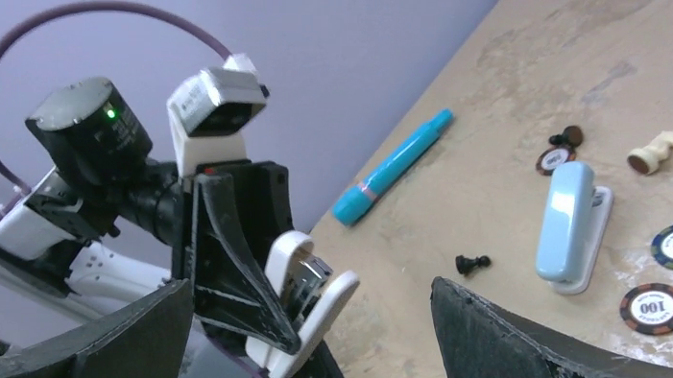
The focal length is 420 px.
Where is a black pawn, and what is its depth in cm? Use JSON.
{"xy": [468, 264], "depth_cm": 43.2}
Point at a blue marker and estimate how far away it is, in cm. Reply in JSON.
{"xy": [360, 197], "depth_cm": 65.0}
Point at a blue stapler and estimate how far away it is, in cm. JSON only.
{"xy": [581, 201], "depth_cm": 33.4}
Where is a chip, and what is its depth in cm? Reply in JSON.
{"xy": [654, 307], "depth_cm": 29.1}
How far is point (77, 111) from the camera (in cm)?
26.6
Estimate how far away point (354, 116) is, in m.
0.803
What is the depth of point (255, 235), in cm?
30.9
